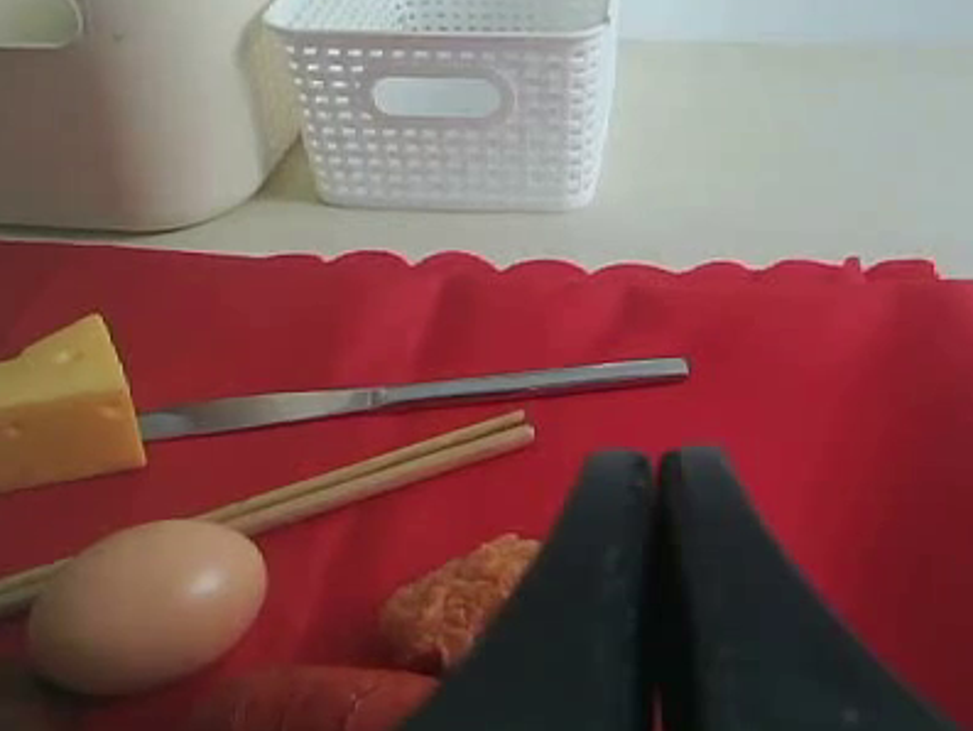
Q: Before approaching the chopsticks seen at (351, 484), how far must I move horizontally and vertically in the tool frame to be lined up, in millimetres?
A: left by 91 mm / down by 145 mm
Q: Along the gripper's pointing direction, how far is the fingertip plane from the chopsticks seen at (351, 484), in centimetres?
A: 23.2 cm
